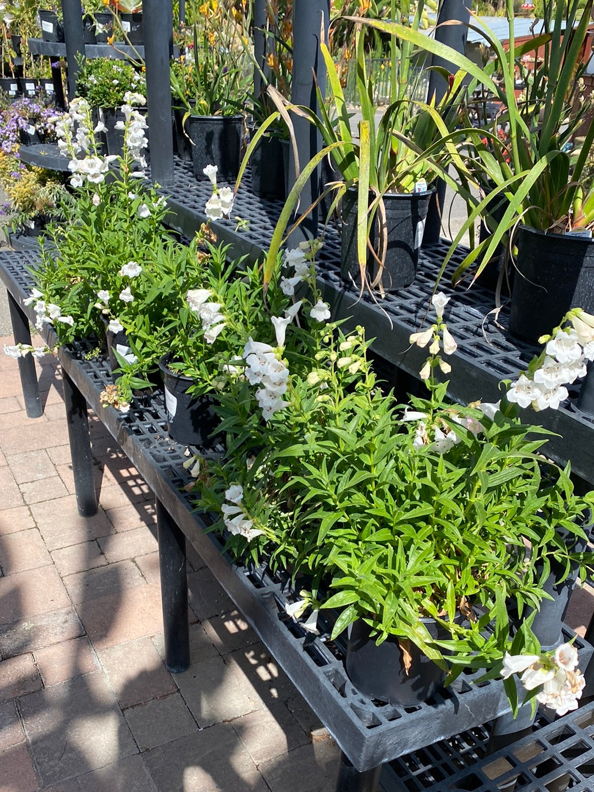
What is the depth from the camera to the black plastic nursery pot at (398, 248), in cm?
190.5
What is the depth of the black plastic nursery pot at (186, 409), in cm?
208.4
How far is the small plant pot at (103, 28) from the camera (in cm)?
551.2
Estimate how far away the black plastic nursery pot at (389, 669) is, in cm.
126.8
